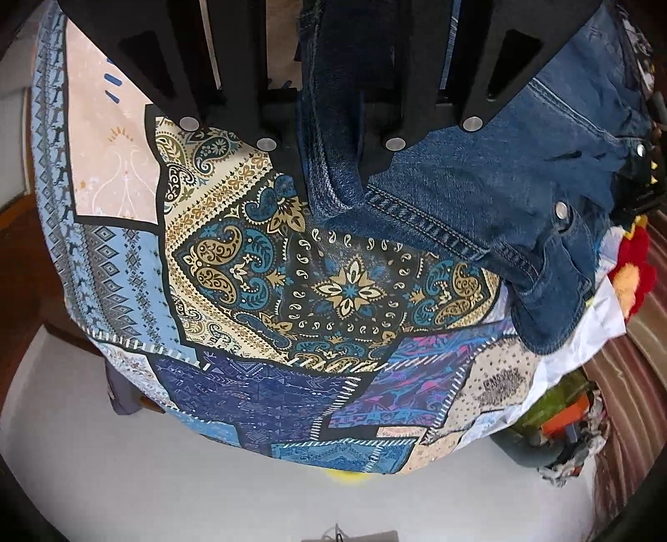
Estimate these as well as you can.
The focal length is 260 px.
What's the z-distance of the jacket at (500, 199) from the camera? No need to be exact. roughly 12 cm
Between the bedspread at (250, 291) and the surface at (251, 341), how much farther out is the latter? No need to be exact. roughly 3 cm
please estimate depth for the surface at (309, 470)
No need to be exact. roughly 87 cm
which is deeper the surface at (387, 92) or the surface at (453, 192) the surface at (453, 192)
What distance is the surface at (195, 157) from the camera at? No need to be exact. roughly 11 cm
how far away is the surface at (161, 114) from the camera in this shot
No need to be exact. roughly 9 cm
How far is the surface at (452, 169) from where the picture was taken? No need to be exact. roughly 11 cm
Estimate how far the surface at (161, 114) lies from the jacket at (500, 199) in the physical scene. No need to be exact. roughly 19 cm
